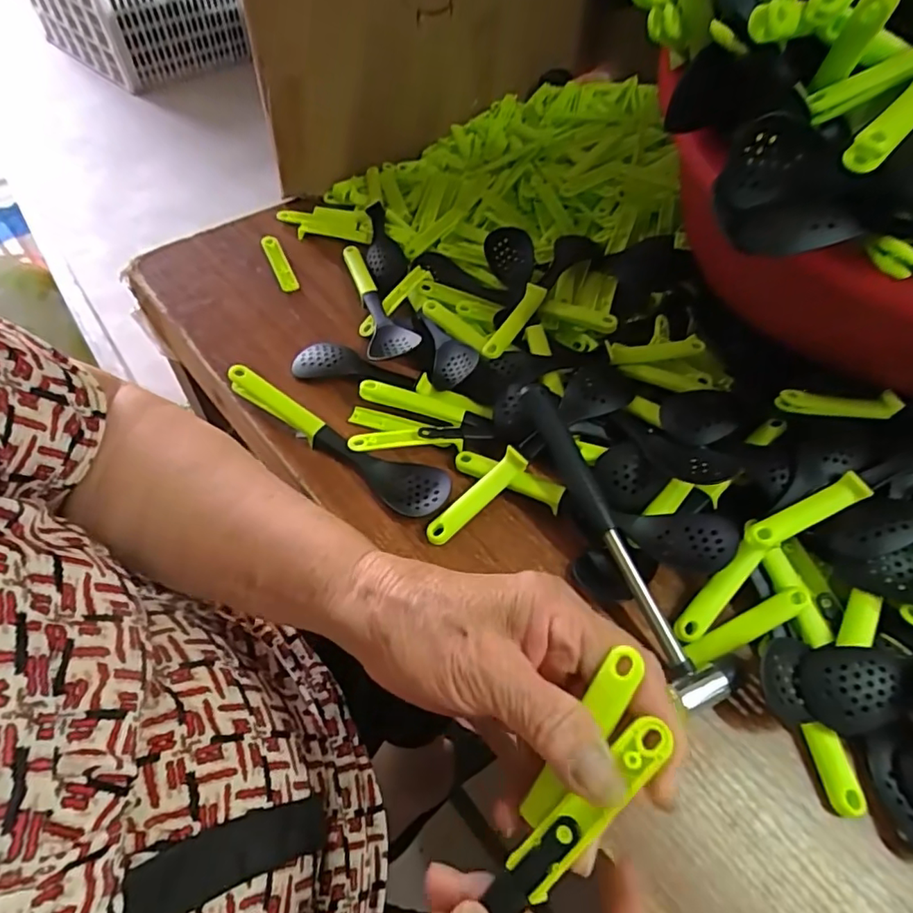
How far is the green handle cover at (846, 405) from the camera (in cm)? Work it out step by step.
Edges: (774, 404), (904, 406)
Physical span across the view: about 8.2 cm
Apparent span = sqrt((904 - 774)^2 + (406 - 404)^2) = 130 px
Focal length: about 550 px
Depth = focal length * physical span / apparent span = 550 * 8.2 / 130 = 34.7 cm
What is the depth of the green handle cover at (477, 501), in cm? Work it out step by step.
Edges: (431, 543), (520, 454)
Physical span across the view: about 8.0 cm
Apparent span = sqrt((520 - 431)^2 + (543 - 454)^2) = 126 px
Depth = focal length * physical span / apparent span = 550 * 8.0 / 126 = 34.9 cm
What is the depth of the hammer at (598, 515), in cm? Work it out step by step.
Edges: (538, 385), (709, 706)
Physical span across the view: about 21.7 cm
Apparent span = sqrt((709 - 538)^2 + (706 - 385)^2) = 364 px
Depth = focal length * physical span / apparent span = 550 * 21.7 / 364 = 32.8 cm
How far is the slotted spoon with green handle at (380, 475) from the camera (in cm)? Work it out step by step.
Edges: (228, 380), (450, 497)
Physical span across the view: about 16.7 cm
Apparent span = sqrt((450 - 228)^2 + (497 - 380)^2) = 251 px
Depth = focal length * physical span / apparent span = 550 * 16.7 / 251 = 36.6 cm
